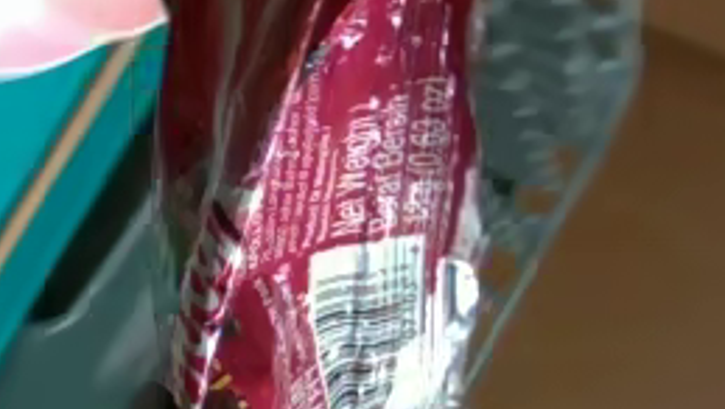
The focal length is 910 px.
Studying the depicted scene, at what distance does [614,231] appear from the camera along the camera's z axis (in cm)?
117.5

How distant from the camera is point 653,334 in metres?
1.139

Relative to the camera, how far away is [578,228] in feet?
3.891

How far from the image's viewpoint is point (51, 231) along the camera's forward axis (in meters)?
0.339

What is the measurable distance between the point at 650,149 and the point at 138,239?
3.085 ft

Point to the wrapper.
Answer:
(348, 77)

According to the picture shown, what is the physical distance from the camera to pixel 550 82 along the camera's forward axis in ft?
2.496

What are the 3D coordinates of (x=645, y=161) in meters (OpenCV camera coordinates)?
(0.332, -0.056, 1.180)

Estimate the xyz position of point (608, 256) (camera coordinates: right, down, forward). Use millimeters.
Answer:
(284, 57, 1169)

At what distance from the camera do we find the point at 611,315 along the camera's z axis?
45.46 inches

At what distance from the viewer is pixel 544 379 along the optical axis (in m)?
1.158

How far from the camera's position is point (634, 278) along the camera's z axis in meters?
1.156

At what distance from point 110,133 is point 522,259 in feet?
1.640
